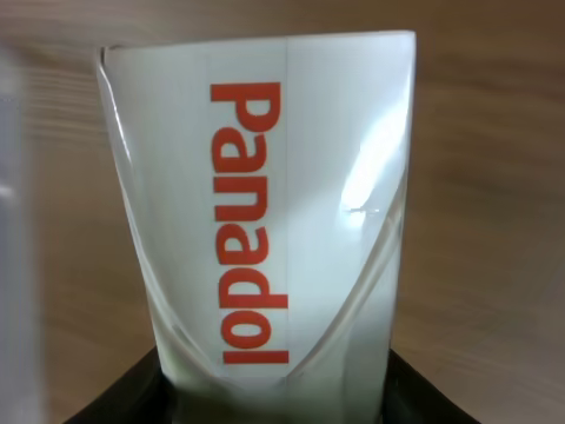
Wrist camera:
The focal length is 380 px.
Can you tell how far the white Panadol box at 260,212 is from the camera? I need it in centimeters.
Estimated at 6 cm.
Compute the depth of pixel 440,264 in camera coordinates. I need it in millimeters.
168 mm.
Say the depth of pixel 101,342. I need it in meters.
Depth: 0.23 m.
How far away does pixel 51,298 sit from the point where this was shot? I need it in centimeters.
About 23 cm from the camera.
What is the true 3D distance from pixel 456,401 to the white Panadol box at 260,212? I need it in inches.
Roughly 7 in.
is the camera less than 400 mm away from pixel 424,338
yes
